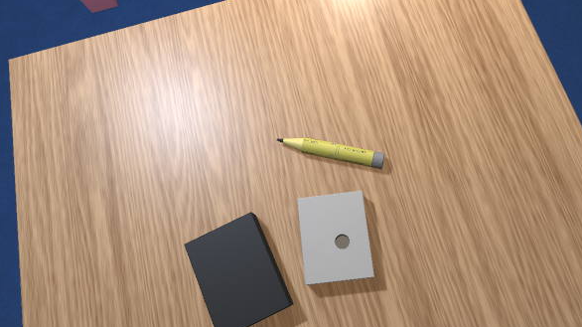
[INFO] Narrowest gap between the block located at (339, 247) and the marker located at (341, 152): 0.029 m
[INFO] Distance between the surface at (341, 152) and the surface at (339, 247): 0.097 m
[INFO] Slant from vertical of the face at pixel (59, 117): 90 deg
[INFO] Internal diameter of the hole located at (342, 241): 0.014 m
